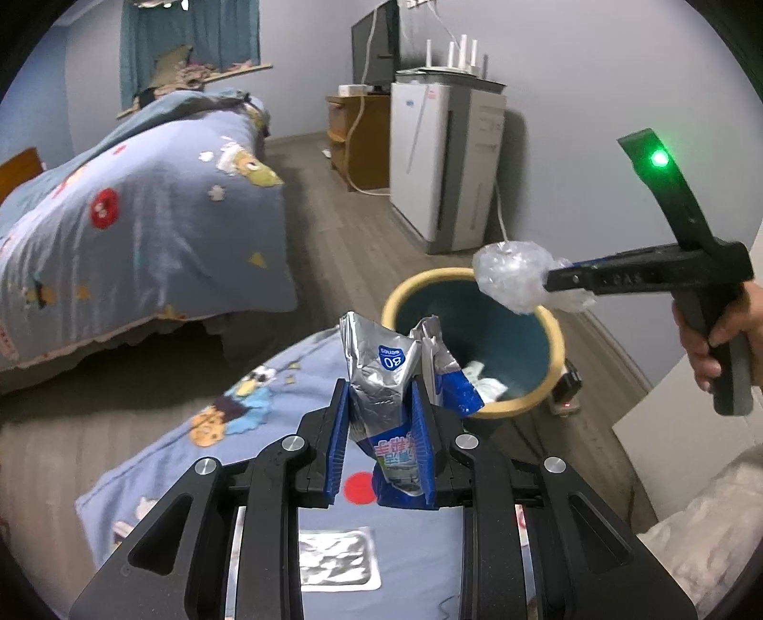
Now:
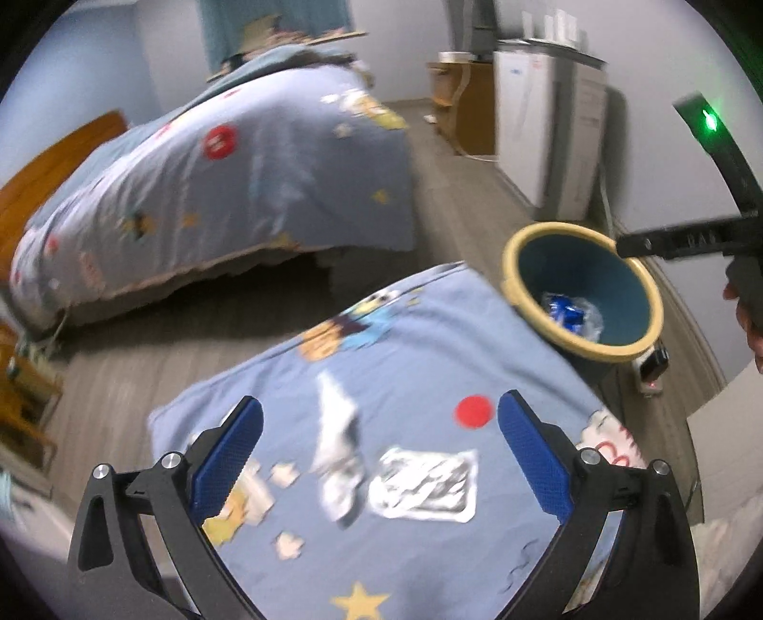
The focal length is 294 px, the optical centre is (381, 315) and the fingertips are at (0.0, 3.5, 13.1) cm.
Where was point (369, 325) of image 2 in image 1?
[250, 408]
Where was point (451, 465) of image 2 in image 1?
[346, 543]
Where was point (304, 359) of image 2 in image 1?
[195, 446]
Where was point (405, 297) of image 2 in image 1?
[282, 375]
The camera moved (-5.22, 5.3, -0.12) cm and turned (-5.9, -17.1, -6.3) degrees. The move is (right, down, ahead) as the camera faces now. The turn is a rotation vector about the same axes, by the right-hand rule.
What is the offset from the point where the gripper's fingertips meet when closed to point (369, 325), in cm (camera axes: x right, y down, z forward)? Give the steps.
Match in image 1: (250, 408)
Lens distortion: too large to triangulate
Depth by eye ≈ 36.5 cm
Right of the camera = (x − centre x) × depth / focal length = (369 − 381) × 36.5 / 294 = -1.5 cm
Down from the camera = (y − centre y) × depth / focal length = (325 − 315) × 36.5 / 294 = 1.2 cm
From the fingertips = (right, down, depth) − fingertips = (-1.5, 1.2, 36.5) − (0.0, 3.5, 13.1) = (-1.5, -2.3, 23.4) cm
Is that point where the fingertips would close? no
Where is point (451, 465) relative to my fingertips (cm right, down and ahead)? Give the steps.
Match in image 1: (346, 543)
Lens distortion: too large to triangulate
Depth by eye ≈ 24.7 cm
Right of the camera ≈ 6.6 cm
Down from the camera ≈ 14.3 cm
From the fingertips = (right, down, depth) − fingertips = (6.6, 14.3, 24.7) − (0.0, 3.5, 13.1) = (6.6, 10.8, 11.6) cm
Is that point where the fingertips would close? no
